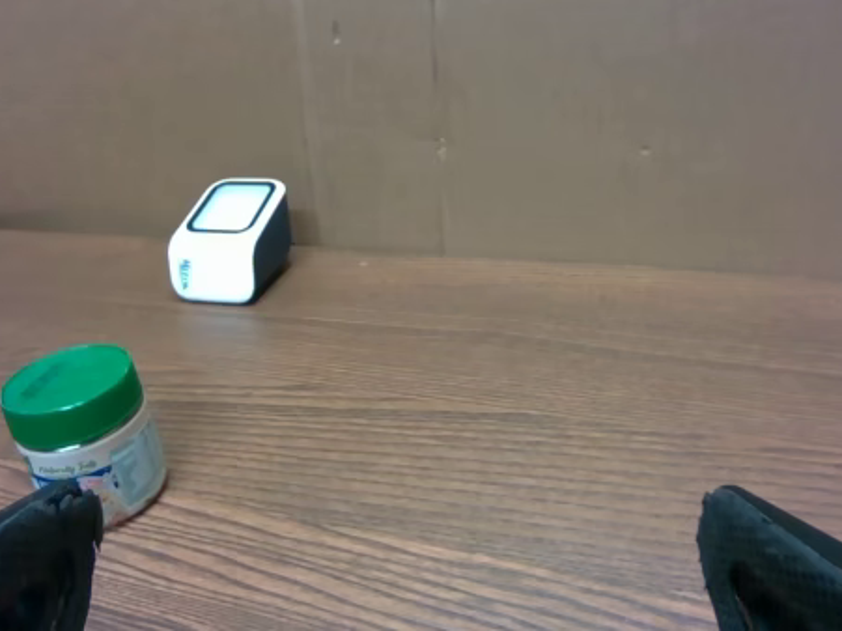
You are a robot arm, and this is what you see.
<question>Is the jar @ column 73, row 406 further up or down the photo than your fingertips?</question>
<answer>up</answer>
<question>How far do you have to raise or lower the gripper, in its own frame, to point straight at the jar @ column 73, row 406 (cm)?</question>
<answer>10 cm down</answer>
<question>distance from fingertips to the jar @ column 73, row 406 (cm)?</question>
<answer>26 cm</answer>
